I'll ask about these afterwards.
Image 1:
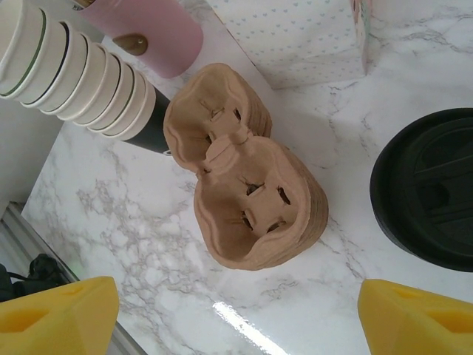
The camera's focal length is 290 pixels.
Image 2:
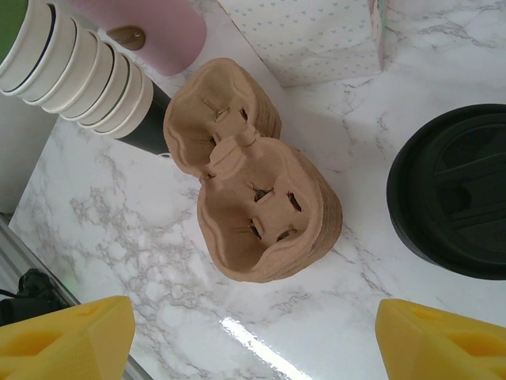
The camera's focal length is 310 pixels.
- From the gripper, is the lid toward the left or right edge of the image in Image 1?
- right
